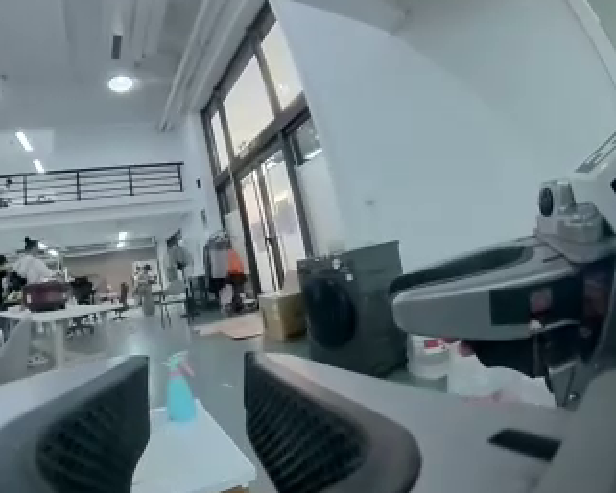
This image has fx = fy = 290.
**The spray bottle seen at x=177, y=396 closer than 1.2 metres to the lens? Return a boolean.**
true

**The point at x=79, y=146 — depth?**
5.44 metres

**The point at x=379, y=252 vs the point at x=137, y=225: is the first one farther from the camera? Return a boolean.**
false

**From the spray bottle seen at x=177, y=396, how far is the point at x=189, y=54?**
6.10 metres

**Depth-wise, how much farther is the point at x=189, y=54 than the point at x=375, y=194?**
1.79 metres

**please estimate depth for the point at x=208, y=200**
6.31 metres

